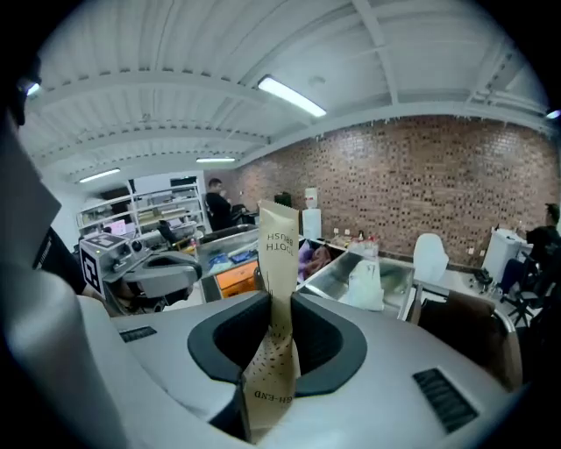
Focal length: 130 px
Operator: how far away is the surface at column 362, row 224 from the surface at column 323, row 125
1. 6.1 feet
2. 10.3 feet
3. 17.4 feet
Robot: 2. 10.3 feet
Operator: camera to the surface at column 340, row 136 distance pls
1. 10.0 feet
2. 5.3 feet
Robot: 1. 10.0 feet
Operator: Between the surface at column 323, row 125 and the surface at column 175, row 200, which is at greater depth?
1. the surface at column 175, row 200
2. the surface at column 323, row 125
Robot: 1. the surface at column 175, row 200
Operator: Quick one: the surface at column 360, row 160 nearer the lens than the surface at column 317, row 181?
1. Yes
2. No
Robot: 1. Yes
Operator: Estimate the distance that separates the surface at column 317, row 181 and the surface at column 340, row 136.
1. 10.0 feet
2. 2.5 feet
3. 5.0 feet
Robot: 3. 5.0 feet
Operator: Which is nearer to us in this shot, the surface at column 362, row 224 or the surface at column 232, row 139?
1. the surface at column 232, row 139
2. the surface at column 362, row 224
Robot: 2. the surface at column 362, row 224
